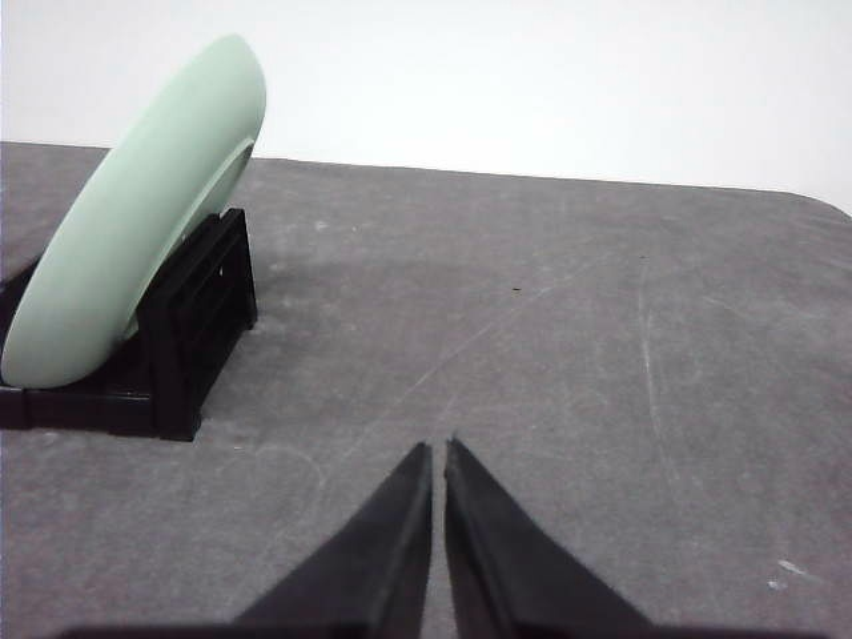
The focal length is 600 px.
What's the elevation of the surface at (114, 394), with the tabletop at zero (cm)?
2
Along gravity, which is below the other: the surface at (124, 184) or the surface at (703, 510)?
surface at (703, 510)
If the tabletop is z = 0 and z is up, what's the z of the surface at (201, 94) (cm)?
17
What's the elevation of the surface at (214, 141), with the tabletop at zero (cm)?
15
